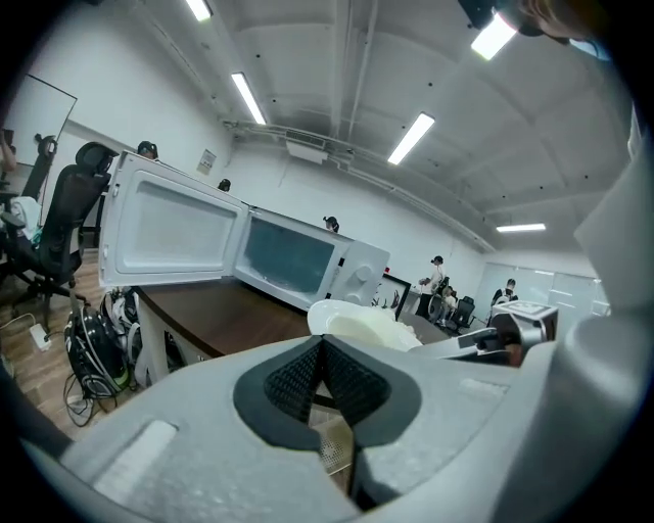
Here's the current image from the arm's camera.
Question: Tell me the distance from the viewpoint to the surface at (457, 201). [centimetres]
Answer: 316.0 cm

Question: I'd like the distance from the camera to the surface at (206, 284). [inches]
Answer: 14.6 in

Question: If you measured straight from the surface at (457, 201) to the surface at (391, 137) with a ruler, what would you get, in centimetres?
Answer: 237.2 cm

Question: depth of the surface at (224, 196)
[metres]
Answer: 0.343 m

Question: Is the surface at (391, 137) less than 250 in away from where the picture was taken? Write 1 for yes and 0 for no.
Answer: 1

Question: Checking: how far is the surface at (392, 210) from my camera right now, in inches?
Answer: 140.0 in

